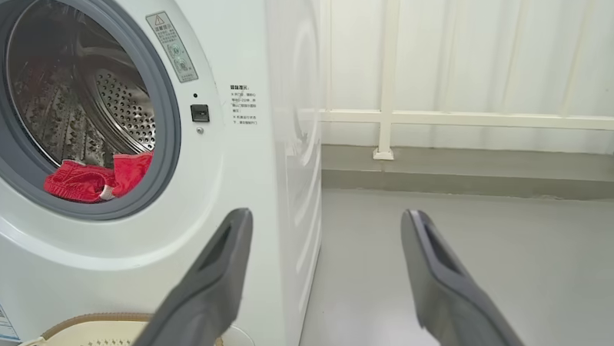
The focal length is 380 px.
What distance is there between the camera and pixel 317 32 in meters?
0.703

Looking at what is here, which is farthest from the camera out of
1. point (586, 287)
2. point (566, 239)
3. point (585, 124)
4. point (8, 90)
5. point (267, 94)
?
point (585, 124)

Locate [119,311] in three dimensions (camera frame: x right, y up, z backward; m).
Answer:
(-0.301, -0.220, -0.608)

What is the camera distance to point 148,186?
515 mm

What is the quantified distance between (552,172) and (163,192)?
1.189 metres

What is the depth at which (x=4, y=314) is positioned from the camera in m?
0.661

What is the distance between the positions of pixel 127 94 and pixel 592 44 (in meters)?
1.345

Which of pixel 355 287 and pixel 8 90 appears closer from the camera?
pixel 8 90

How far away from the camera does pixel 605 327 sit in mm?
719

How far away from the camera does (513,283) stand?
0.851m

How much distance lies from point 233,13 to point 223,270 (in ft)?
1.197

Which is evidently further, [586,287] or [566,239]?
[566,239]

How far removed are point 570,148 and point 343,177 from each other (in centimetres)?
82.6

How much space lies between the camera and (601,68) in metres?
1.147

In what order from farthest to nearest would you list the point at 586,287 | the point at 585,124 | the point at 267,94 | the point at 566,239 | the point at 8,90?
1. the point at 585,124
2. the point at 566,239
3. the point at 586,287
4. the point at 8,90
5. the point at 267,94

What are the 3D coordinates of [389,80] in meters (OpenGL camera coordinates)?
(0.253, 0.288, -1.155)

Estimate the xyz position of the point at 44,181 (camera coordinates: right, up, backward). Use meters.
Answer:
(-0.389, -0.013, -0.552)

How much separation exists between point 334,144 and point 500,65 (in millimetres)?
610

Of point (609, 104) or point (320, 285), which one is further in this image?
point (609, 104)

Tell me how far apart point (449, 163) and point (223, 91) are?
1011 millimetres

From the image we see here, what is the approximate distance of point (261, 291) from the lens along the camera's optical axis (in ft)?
1.776

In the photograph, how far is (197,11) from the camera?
39.2 centimetres

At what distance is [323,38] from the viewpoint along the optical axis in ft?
3.894
